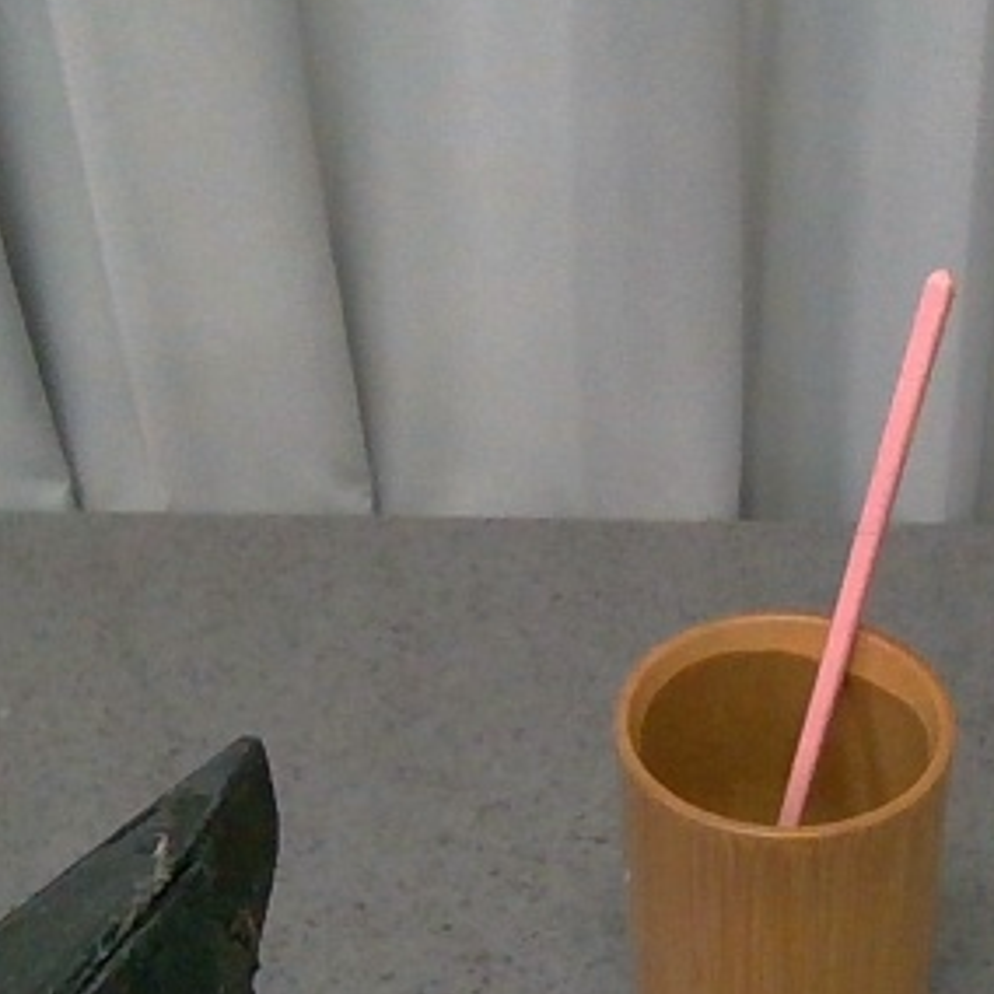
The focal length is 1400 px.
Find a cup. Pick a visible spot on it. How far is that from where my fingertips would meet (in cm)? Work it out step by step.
Where the fingertips would meet: pixel (817, 778), depth ≈ 10.0 cm
Cup: pixel (782, 939), depth ≈ 32.3 cm
Ahead = object depth − fingertip depth = 32.3 − 10.0 = 22.3 cm
Right of the fingertips ≈ 0.9 cm
Down from the fingertips ≈ 8.8 cm
Total distance = √(ahead² + right² + down²) = √(22.3² + 0.9² + 8.8²) = 24.0 cm
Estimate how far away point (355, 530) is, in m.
0.636
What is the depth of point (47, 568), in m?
0.611
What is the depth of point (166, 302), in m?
0.585
